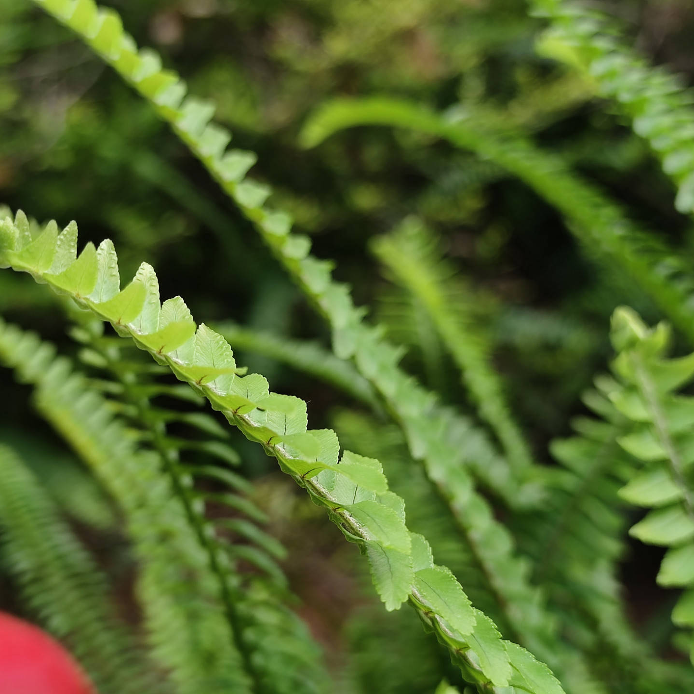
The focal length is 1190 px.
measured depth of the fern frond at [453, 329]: 0.44 m
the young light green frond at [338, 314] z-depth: 0.34 m
